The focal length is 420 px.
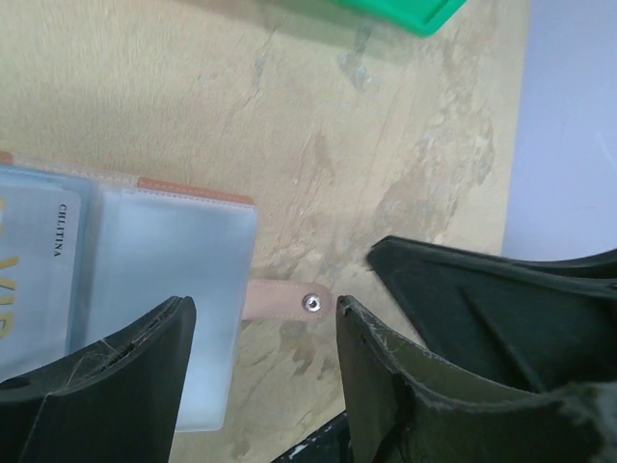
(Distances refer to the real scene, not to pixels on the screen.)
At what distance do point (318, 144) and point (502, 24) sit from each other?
0.325 meters

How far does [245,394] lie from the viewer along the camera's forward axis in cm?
23.3

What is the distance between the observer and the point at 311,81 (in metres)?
0.238

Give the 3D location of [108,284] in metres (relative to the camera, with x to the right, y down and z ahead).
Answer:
(-0.076, 0.020, 0.153)

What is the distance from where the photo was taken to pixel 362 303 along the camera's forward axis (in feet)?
1.038

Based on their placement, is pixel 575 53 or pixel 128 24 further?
pixel 575 53

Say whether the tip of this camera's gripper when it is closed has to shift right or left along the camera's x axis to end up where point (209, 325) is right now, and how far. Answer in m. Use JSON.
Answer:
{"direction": "left", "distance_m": 0.029}

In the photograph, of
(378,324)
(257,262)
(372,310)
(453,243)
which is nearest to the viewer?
(378,324)

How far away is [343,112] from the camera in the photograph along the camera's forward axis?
10.40 inches

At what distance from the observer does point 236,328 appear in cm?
20.1

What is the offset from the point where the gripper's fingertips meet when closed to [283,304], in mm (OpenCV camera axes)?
(1, 17, 100)

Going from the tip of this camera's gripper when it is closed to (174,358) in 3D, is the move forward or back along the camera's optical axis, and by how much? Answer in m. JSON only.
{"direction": "back", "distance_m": 0.030}

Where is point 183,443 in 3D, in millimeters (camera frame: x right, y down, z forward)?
(-64, 107, 204)

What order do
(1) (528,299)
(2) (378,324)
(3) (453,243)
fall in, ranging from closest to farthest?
(2) (378,324)
(1) (528,299)
(3) (453,243)

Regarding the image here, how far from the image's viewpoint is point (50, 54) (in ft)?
0.448

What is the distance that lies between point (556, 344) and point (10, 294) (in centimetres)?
18.7

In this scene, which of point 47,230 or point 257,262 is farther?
point 257,262

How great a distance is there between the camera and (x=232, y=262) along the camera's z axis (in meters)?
0.192

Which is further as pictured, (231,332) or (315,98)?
(315,98)

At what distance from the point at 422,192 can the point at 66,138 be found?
0.287 metres

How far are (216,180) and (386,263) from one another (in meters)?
0.089

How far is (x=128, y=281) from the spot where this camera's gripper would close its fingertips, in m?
0.056

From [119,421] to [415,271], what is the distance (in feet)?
0.388

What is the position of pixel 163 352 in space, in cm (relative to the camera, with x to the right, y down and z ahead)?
(-3.8, 3.2, 10.6)

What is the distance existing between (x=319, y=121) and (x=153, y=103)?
0.353 feet

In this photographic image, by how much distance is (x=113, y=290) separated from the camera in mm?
154

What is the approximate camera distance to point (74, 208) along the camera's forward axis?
0.138 metres
